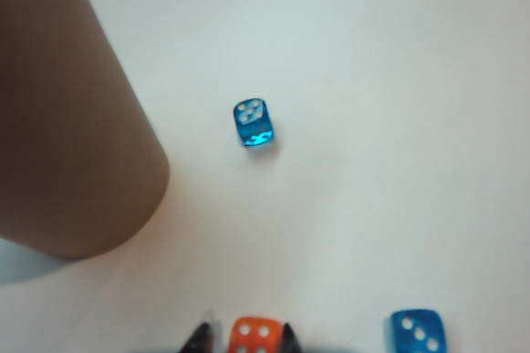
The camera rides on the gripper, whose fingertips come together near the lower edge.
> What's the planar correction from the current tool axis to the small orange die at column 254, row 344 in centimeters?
0.2 centimeters right; 0.5 centimeters down
